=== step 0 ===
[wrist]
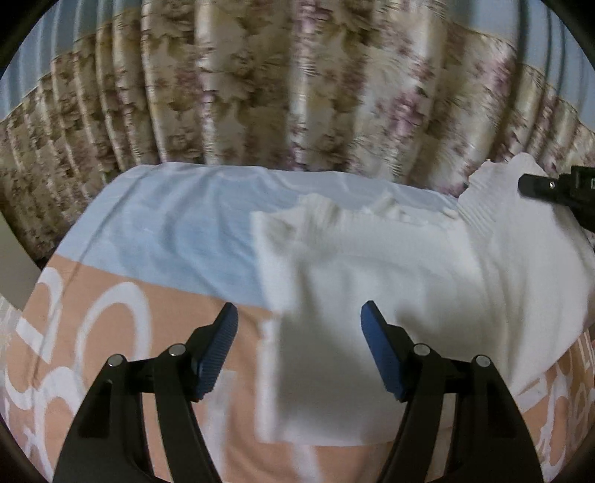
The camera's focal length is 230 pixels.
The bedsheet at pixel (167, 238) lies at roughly 9.5 in from the camera.
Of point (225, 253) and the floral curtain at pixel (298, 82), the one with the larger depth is the floral curtain at pixel (298, 82).
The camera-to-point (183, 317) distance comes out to 7.2 in.
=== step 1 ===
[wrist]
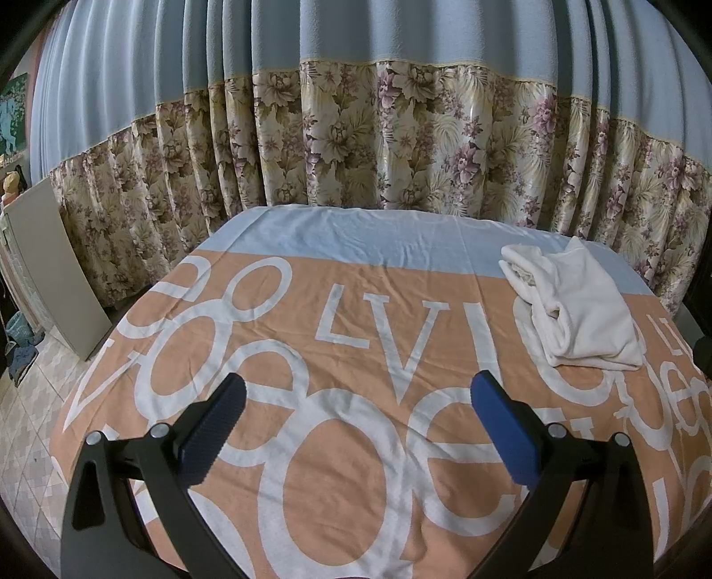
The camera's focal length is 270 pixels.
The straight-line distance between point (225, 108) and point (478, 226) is 32.1 in.
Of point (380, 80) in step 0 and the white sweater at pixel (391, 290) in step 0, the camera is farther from point (380, 80) in step 0.
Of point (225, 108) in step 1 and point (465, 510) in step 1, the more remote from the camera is point (225, 108) in step 1.
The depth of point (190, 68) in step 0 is 16.1 in.
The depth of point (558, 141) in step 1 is 22.1 in.
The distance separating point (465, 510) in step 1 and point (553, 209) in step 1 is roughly 34.7 in.
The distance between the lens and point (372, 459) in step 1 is 7.7 in.
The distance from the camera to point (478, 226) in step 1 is 21.9 in.
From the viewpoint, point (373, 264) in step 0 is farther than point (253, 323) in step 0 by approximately 1.3 in.
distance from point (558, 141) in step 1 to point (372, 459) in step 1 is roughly 36.0 in
